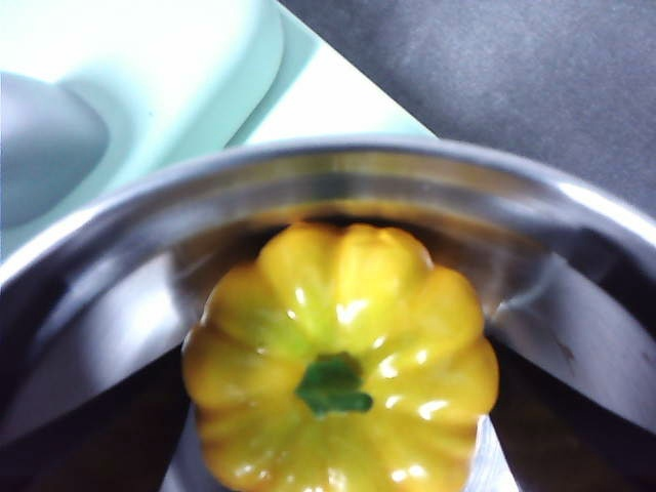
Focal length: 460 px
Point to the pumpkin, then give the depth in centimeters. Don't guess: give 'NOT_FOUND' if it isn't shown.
[340, 359], 11cm

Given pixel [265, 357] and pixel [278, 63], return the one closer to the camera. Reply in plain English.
Pixel [265, 357], it seems.

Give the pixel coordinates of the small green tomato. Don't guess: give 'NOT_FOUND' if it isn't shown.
NOT_FOUND

